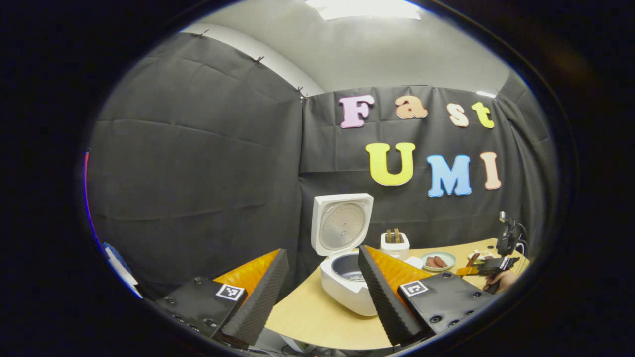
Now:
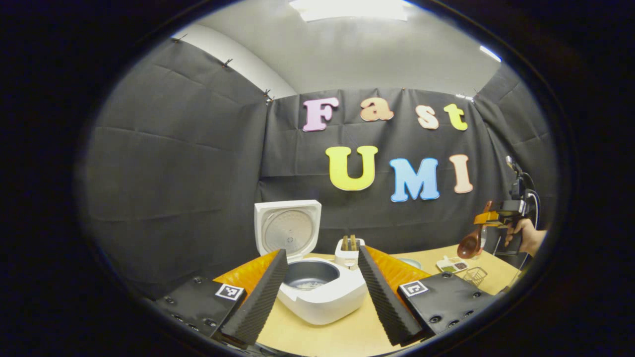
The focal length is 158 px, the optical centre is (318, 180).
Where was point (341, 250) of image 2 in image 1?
[386, 242]
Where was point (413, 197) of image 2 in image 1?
[448, 193]
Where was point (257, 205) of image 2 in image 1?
[317, 198]
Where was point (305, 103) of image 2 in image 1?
[341, 100]
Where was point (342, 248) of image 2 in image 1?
[387, 241]
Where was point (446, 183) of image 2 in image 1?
[478, 179]
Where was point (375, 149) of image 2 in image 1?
[413, 146]
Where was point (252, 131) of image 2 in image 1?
[290, 127]
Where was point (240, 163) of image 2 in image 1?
[281, 159]
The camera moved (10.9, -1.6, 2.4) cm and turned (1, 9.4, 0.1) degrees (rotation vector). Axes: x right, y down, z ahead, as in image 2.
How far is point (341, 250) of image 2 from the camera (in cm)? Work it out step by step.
Same point in image 1: (386, 242)
Lens distortion: too large to triangulate
Depth ≈ 66.7 cm
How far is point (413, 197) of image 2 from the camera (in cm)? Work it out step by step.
Same point in image 1: (448, 193)
Lens distortion: too large to triangulate
Depth ≈ 91.2 cm
